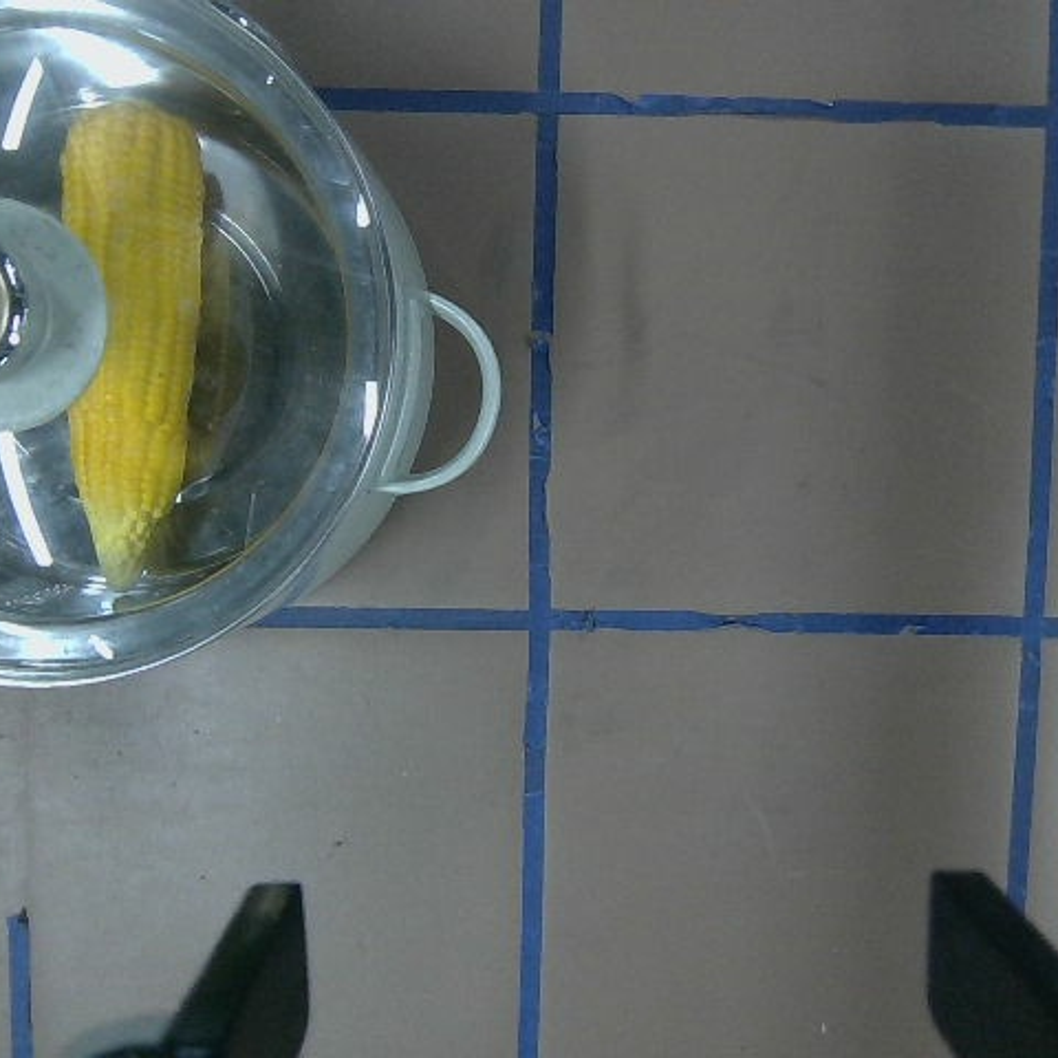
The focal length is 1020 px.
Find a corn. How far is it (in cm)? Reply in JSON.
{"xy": [135, 181], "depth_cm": 37.3}
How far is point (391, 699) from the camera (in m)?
0.479
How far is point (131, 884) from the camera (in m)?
0.478
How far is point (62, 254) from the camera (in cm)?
30.5
